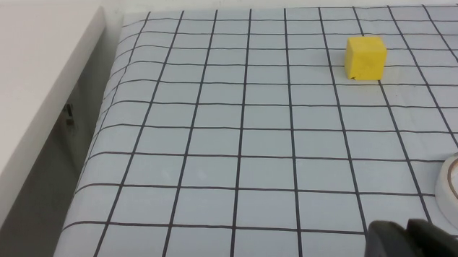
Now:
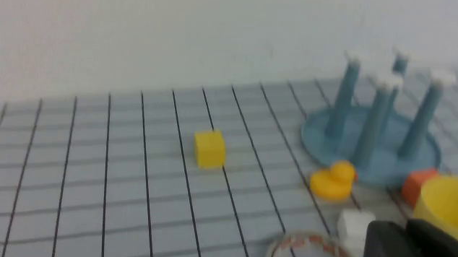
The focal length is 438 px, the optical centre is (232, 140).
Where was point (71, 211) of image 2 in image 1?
[209, 105]
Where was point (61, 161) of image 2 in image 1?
[200, 63]
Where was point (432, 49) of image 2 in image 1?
out of view
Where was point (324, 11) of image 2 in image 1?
out of view
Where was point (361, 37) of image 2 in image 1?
out of view
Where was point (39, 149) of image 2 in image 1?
[179, 51]
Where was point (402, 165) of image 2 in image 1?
out of view
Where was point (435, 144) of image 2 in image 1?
out of view
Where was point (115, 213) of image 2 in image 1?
[254, 113]
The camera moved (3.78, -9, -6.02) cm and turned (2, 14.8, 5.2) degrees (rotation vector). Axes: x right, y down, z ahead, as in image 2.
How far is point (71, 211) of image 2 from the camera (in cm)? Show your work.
In image 1: (209, 105)
Lens distortion: small
Corrected for the turn = (209, 105) rotated by (-2, -14.8, -5.2) degrees = (89, 127)
Disparity in y = 127 - 211 = -84 px
Pixels from centre = 127 - 140 = -13 px
Depth = (focal length * move down - pixels from centre * move ahead) / disparity = (438 * (-9) - (-13) * (-6.02)) / (-84) = (-3942 - 78.26) / (-84) = -4020.26 / (-84) = 47.9 cm
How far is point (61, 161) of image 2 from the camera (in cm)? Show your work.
In image 1: (200, 63)
Lens distortion: small
Corrected for the turn = (200, 63) rotated by (-2, -14.8, -5.2) degrees = (75, 84)
Disparity in y = 84 - 161 = -77 px
Pixels from centre = 84 - 140 = -56 px
Depth = (focal length * move down - pixels from centre * move ahead) / disparity = (438 * (-9) - (-56) * (-6.02)) / (-77) = (-3942 - 337.12) / (-77) = -4279.12 / (-77) = 55.6 cm
